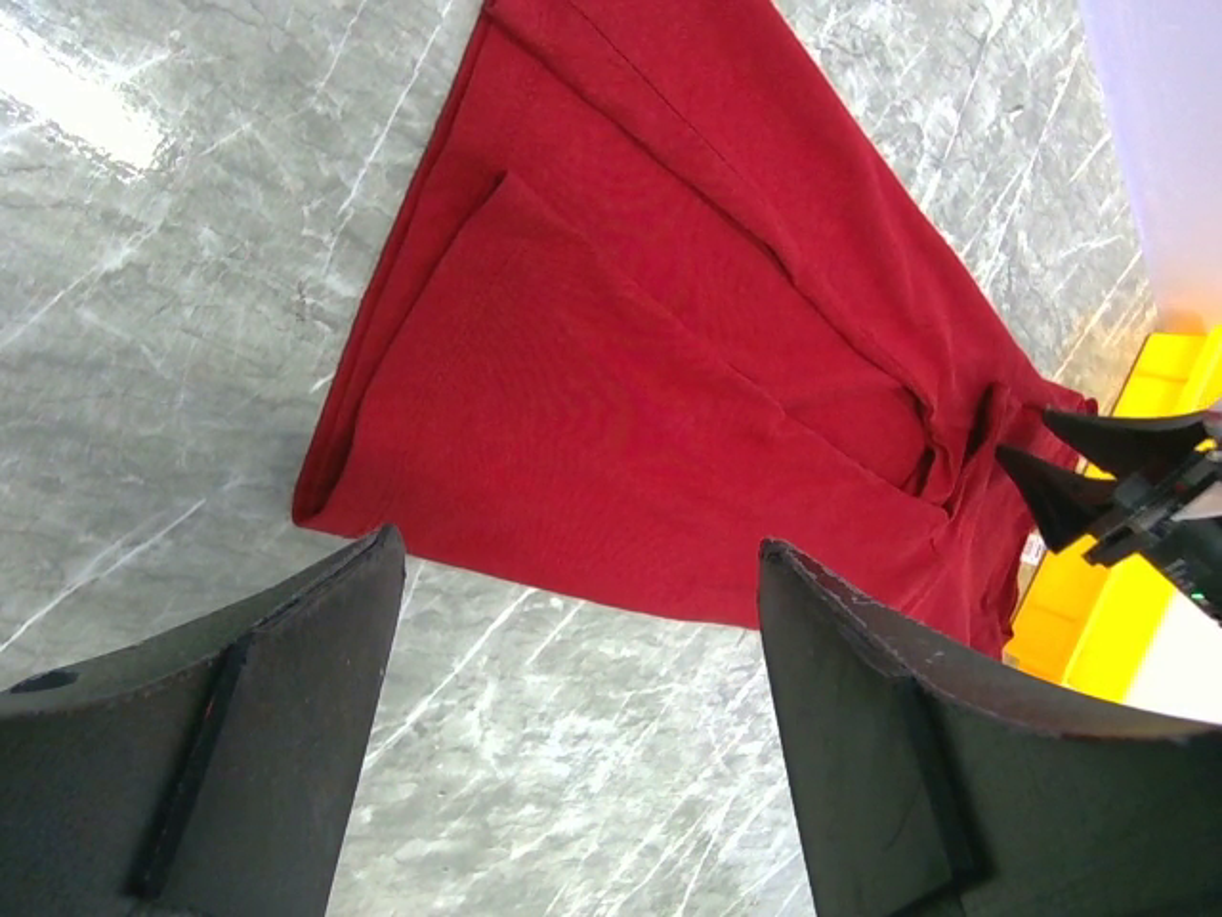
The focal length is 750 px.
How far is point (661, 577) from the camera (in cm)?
37.5
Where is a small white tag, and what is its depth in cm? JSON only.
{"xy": [1028, 558], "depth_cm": 67.5}
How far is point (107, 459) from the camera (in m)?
0.220
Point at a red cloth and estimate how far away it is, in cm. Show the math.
Location: (669, 333)
Edge pixels: (648, 612), (795, 40)
Span in pixels = sqrt((795 - 648)**2 + (612 - 40)**2) = 591 px
Physical span ~ 27.2 cm
Distance = focal length * physical span / span in pixels = 750 * 27.2 / 591 = 34.5 cm
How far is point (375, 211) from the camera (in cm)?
24.7
